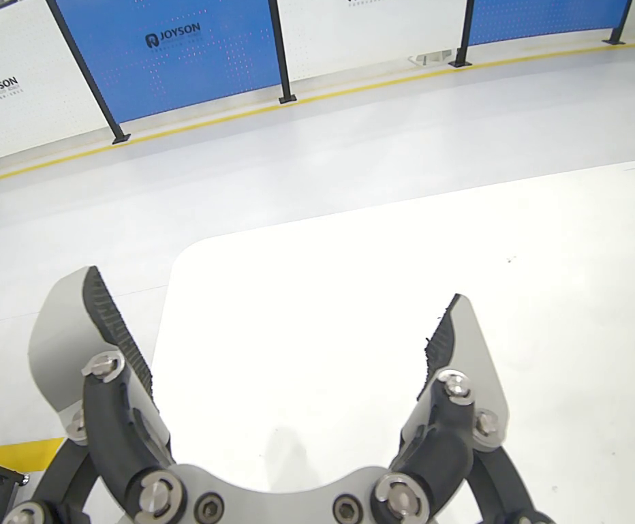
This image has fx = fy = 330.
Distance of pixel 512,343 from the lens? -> Roughly 11.7 in
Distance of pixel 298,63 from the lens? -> Roughly 99.8 in
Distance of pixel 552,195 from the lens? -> Roughly 17.0 in
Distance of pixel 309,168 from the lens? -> Roughly 74.0 in
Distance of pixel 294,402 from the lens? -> Roughly 10.6 in
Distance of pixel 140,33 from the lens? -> Roughly 83.9 in
